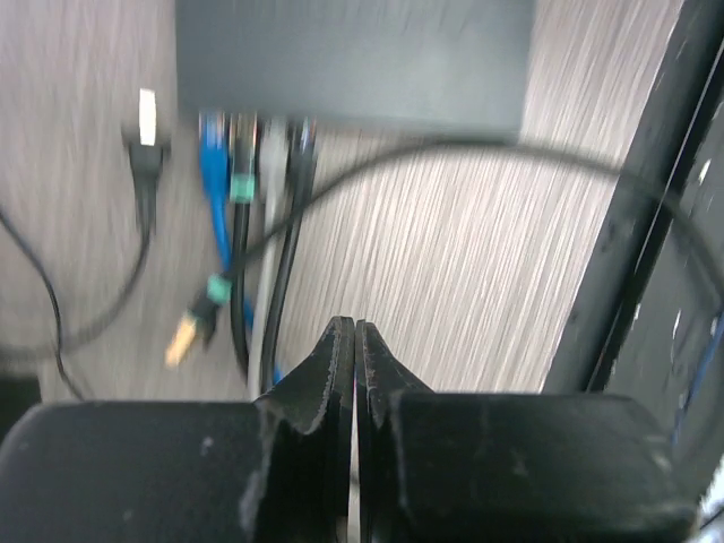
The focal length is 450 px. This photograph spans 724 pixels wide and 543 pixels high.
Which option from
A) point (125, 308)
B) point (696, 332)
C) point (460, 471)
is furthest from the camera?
point (696, 332)

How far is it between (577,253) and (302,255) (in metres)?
0.158

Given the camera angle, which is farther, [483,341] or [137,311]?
[483,341]

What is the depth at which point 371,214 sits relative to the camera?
23.6 cm

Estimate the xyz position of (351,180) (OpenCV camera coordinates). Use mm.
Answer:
(-6, -49, 231)

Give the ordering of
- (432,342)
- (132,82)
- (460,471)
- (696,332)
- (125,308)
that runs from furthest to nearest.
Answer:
(696,332) > (432,342) > (125,308) > (132,82) > (460,471)

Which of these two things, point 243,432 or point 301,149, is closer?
point 243,432

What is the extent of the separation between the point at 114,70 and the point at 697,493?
17.21 inches

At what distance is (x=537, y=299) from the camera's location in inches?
10.23

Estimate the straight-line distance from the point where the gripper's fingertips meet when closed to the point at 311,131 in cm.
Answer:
11.5

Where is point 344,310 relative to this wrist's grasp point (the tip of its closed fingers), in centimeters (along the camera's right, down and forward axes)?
(-0.7, 0.2, 9.6)

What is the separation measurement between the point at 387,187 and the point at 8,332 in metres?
0.208

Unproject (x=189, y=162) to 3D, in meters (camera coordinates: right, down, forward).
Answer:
(-0.086, -0.055, 0.219)

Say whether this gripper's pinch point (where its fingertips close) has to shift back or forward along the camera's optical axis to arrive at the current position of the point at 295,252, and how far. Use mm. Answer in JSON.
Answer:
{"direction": "forward", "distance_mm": 86}

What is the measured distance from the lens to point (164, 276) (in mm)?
228

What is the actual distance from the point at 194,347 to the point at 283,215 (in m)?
0.087

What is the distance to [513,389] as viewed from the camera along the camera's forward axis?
270mm

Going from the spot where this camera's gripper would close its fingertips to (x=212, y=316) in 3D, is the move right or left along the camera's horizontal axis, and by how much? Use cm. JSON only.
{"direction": "left", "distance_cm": 7.4}

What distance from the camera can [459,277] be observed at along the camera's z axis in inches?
9.85

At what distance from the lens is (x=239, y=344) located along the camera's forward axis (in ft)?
0.777

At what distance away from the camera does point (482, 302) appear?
0.838 feet

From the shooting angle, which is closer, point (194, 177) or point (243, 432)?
point (243, 432)

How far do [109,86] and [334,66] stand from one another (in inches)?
4.20

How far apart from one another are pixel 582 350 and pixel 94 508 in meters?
0.291

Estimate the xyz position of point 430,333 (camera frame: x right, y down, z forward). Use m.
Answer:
(0.039, 0.034, 0.255)

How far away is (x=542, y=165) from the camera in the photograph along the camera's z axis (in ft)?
0.798

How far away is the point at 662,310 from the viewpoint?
0.893ft
